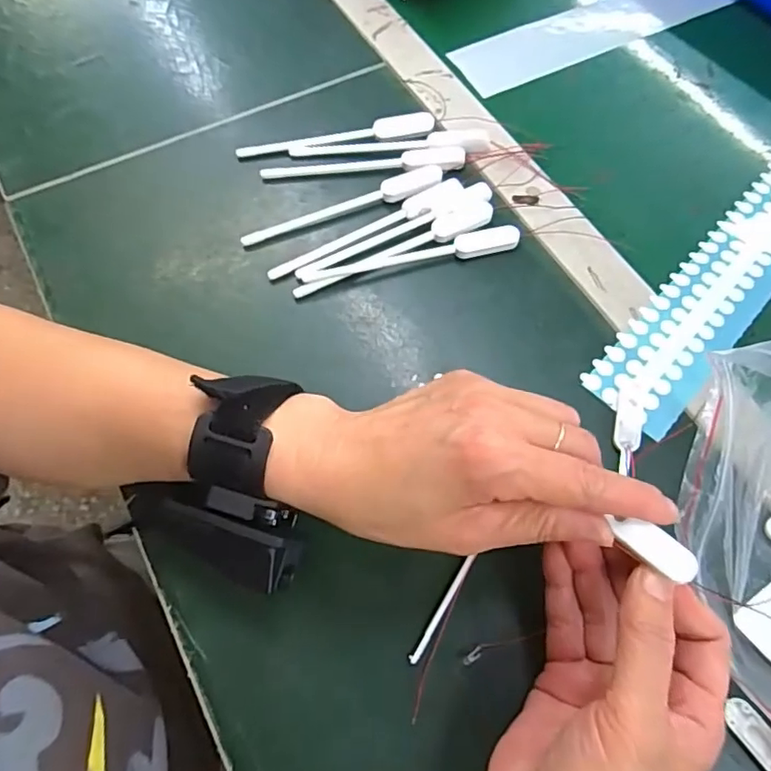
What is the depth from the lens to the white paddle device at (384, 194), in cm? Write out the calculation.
Edge pixels: (242, 246), (443, 171)
Actual size across the view ≈ 14.8 cm
Size in the image = √((443 − 242)² + (246 − 171)²) = 215 px
Focal length ≈ 580 px
Depth = focal length × actual size ÷ size in the image = 580 × 14.8 ÷ 215 = 39.9 cm
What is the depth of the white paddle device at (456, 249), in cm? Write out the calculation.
Edge pixels: (308, 282), (520, 235)
Actual size across the view ≈ 14.3 cm
Size in the image = √((520 − 308)² + (282 − 235)²) = 217 px
Depth = focal length × actual size ÷ size in the image = 580 × 14.3 ÷ 217 = 38.2 cm
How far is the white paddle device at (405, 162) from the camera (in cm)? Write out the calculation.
Edge pixels: (260, 170), (465, 158)
Actual size across the view ≈ 14.8 cm
Size in the image = √((465 − 260)² + (170 − 158)²) = 205 px
Depth = focal length × actual size ÷ size in the image = 580 × 14.8 ÷ 205 = 41.9 cm
